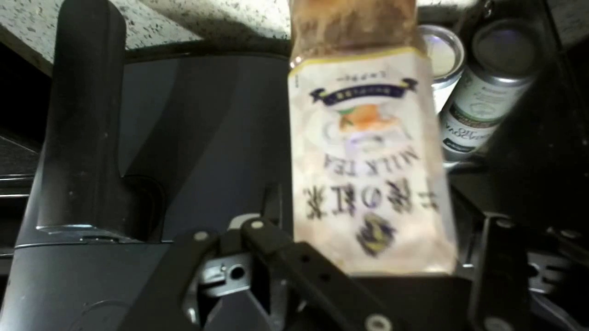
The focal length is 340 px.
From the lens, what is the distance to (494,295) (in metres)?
0.078

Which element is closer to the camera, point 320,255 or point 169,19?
point 320,255

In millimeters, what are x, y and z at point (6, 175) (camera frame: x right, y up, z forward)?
(-344, -11, 400)

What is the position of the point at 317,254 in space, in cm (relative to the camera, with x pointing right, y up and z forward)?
(0.6, -2.5, 9.6)

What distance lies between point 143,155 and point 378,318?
0.636 feet

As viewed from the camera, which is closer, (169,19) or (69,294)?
(69,294)

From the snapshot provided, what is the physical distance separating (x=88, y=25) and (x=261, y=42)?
12.0cm

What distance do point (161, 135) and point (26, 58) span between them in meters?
0.165

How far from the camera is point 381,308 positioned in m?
0.073

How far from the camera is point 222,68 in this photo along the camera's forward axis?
0.785 ft

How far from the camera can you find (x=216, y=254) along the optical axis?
112 millimetres

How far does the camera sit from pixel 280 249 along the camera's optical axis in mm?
98

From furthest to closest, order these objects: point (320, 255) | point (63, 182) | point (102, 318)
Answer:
point (102, 318) > point (63, 182) > point (320, 255)

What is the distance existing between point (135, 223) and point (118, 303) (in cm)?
4.6

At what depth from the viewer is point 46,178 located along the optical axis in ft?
0.546

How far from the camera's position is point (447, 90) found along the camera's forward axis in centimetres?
23.5

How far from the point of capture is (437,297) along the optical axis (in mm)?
88

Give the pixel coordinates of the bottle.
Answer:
(368, 152)
